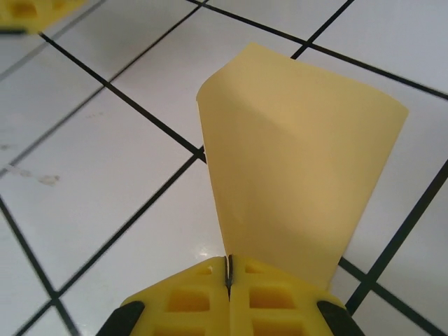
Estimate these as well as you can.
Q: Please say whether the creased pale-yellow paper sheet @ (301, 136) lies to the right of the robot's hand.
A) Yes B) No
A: A)
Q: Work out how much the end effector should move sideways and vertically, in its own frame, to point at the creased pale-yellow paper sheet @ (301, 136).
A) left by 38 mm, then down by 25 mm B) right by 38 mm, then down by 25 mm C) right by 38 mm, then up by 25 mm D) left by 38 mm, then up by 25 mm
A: C)
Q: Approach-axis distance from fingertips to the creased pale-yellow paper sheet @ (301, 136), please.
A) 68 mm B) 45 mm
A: A)
